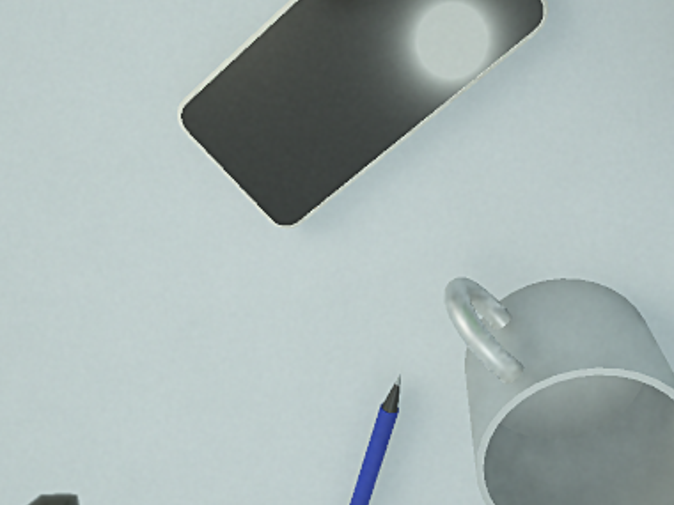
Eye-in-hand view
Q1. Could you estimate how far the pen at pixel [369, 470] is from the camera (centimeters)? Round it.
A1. Around 39 cm.

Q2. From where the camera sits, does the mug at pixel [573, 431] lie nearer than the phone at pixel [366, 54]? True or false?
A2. False.

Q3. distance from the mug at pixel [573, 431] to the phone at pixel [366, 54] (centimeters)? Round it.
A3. It's about 20 cm.

